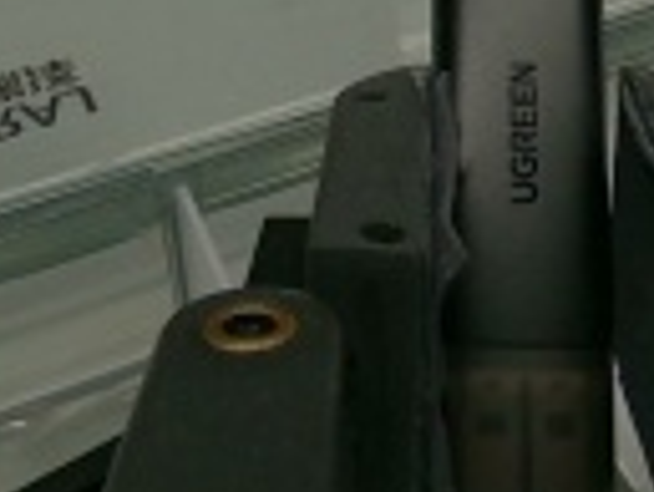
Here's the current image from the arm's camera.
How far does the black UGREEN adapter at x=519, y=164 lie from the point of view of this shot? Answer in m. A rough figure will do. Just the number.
0.11
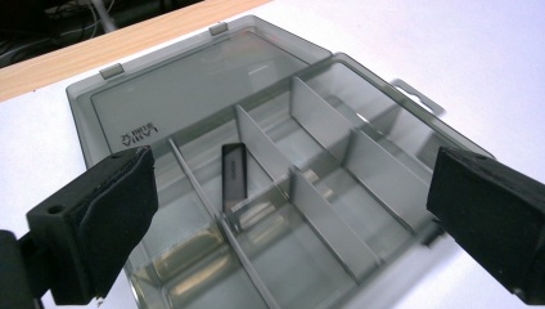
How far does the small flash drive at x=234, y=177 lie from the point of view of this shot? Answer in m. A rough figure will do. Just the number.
0.19
